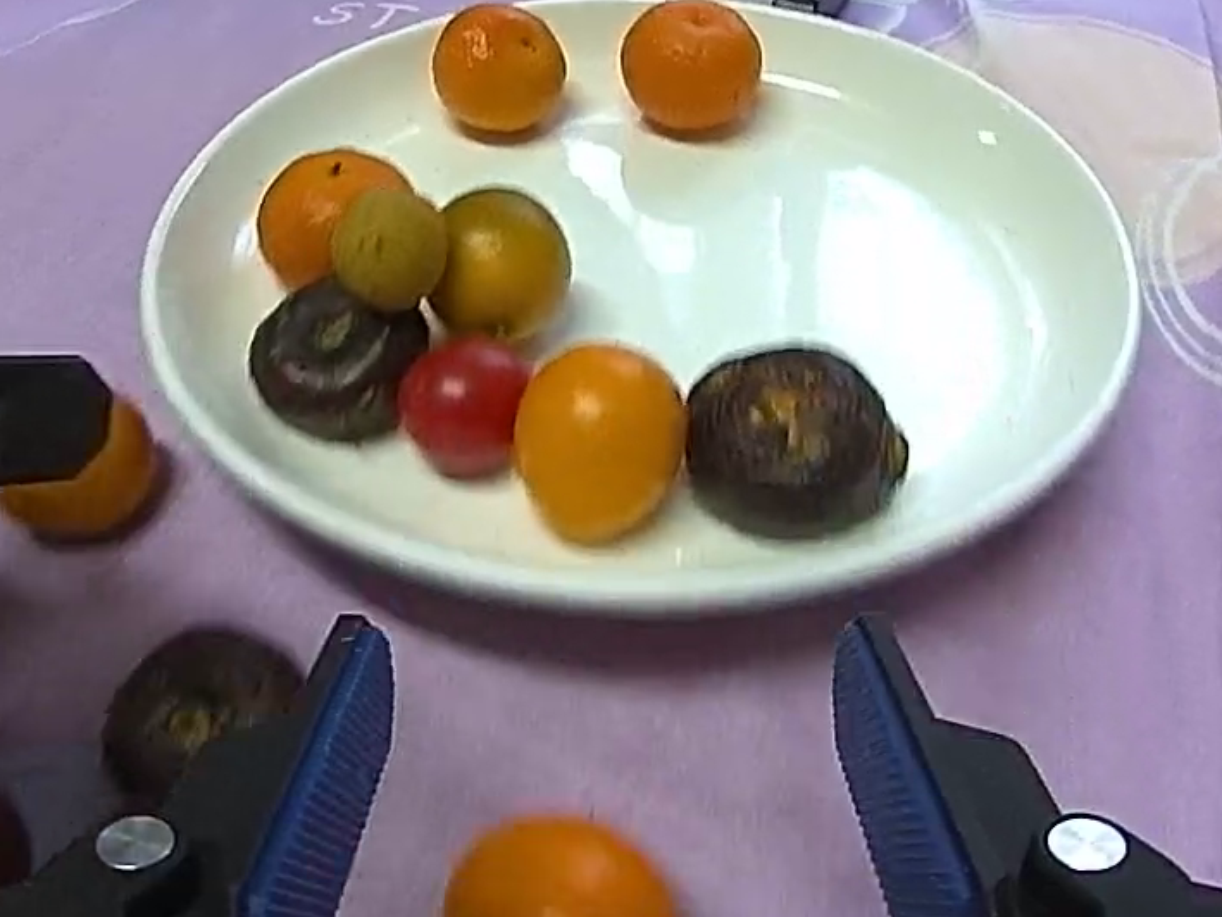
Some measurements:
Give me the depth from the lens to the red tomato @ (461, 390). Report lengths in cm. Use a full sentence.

From the lens, the red tomato @ (461, 390) is about 22.1cm away.

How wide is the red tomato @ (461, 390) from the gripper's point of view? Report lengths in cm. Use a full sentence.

For the red tomato @ (461, 390), the width is 2.6cm.

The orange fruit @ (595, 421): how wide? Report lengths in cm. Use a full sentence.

The orange fruit @ (595, 421) is roughly 3.4cm across.

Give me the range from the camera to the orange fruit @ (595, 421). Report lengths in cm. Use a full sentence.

The camera is separated from the orange fruit @ (595, 421) by 20.8cm.

